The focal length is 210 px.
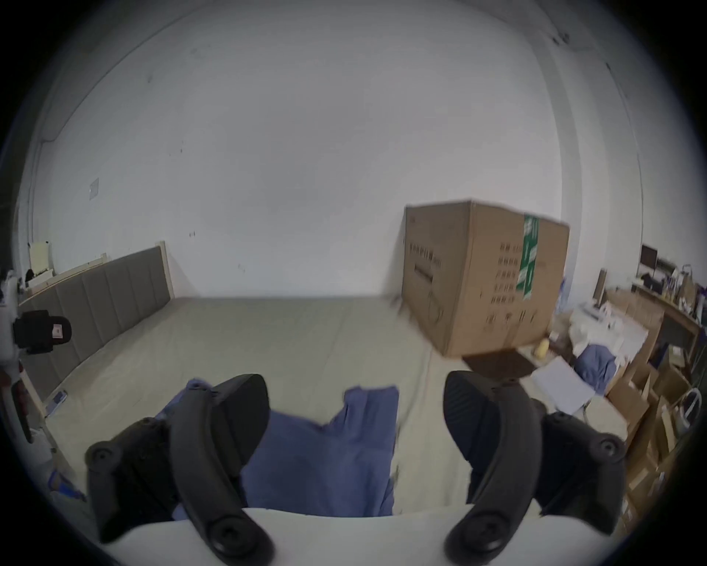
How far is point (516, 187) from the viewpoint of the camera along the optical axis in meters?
1.039

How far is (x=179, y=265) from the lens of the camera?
1.054 meters

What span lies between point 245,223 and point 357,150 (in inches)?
28.28

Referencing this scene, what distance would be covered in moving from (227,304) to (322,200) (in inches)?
29.91

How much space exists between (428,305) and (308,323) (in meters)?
0.498

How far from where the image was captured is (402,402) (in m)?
0.466

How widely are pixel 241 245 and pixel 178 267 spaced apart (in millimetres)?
519

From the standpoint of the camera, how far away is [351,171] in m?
0.991

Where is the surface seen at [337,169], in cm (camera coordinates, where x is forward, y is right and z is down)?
(98.3, -8.3, -58.9)

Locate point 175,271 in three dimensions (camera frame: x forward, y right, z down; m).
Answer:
(1.059, -1.170, -0.082)

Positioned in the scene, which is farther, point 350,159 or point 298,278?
point 298,278

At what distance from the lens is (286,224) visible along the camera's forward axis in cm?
105.2

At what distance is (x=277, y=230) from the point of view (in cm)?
105.7

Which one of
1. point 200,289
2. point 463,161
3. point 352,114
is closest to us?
point 352,114

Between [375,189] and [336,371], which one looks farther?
[375,189]

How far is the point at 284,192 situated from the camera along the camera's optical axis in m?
0.999

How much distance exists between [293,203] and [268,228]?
19.3 cm

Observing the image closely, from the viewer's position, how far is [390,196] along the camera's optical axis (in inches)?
41.14

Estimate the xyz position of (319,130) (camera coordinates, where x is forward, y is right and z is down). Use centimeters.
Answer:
(90.2, -17.5, -80.2)

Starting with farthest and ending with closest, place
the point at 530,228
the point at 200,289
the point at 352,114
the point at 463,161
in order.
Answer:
the point at 200,289
the point at 463,161
the point at 352,114
the point at 530,228

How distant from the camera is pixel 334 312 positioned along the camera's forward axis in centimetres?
97.3

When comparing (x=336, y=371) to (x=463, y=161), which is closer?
(x=336, y=371)

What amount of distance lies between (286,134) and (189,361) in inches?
44.50
